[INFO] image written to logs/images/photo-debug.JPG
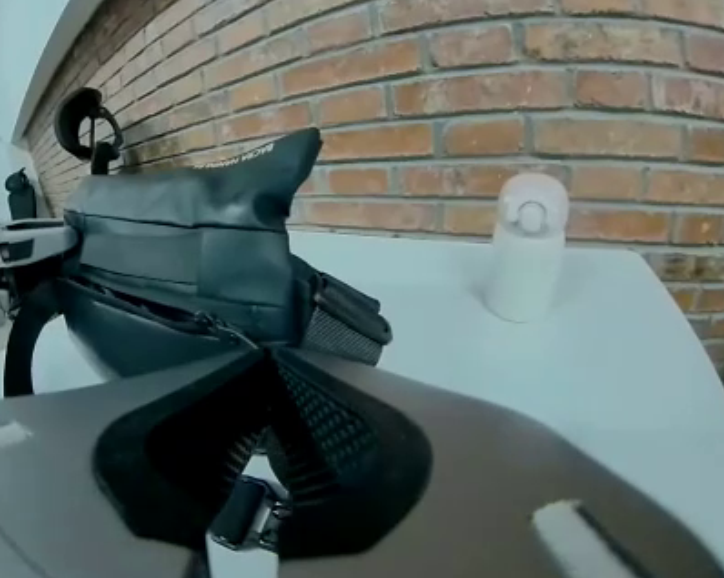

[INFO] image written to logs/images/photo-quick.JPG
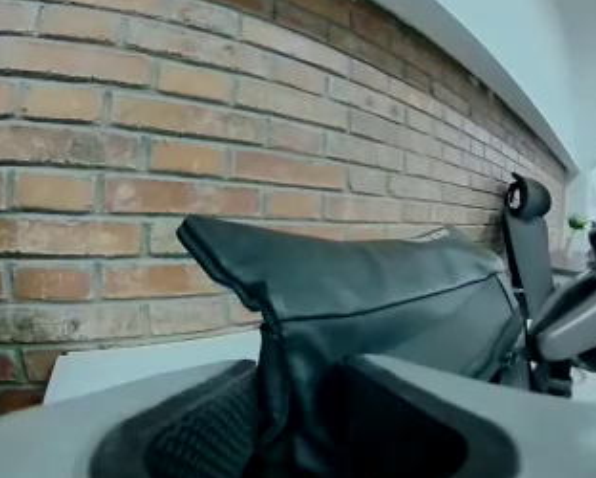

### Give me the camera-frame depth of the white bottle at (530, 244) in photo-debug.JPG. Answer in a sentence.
Measured from the camera, the white bottle at (530, 244) in photo-debug.JPG is 23.7 cm away.

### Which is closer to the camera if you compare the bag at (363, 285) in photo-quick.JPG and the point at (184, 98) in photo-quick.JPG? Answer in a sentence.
When the bag at (363, 285) in photo-quick.JPG and the point at (184, 98) in photo-quick.JPG are compared by distance to the camera, the closer is the bag at (363, 285) in photo-quick.JPG.

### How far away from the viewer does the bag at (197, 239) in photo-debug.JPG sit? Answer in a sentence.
The z-distance from the camera to the bag at (197, 239) in photo-debug.JPG is 13.8 cm.

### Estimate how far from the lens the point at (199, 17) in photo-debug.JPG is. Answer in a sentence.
The point at (199, 17) in photo-debug.JPG sits 29.4 cm from the camera.

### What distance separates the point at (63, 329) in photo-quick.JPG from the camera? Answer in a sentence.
The range from the camera to the point at (63, 329) in photo-quick.JPG is 32.5 cm.

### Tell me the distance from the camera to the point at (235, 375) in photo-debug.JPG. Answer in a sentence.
In camera coordinates, the point at (235, 375) in photo-debug.JPG has a depth of 8.9 cm.

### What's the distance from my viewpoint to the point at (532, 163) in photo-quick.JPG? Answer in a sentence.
In camera coordinates, the point at (532, 163) in photo-quick.JPG has a depth of 127.8 cm.

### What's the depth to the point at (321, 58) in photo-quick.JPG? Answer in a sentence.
The distance from the camera to the point at (321, 58) in photo-quick.JPG is 49.7 cm.

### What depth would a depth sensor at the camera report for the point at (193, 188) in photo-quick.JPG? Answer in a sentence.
As far as I can tell, the point at (193, 188) in photo-quick.JPG is 40.6 cm from the camera.

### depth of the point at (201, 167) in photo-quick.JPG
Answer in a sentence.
The estimated depth of the point at (201, 167) in photo-quick.JPG from the camera is 40.8 cm.

